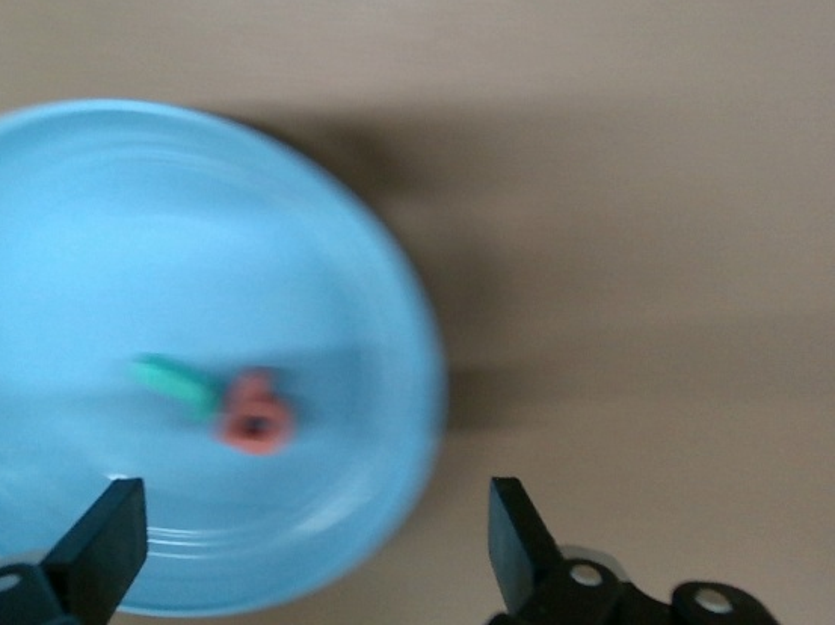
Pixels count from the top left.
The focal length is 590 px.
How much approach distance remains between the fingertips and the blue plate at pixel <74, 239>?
The approach-axis offset between the TCP and the blue plate at pixel <74, 239> is 4.5 centimeters.
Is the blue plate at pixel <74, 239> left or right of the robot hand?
Measured against the claw, the blue plate at pixel <74, 239> lies left.
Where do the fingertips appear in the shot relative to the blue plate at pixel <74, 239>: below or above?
In the shot, the fingertips are below the blue plate at pixel <74, 239>.
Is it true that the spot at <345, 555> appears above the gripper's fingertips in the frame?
No.
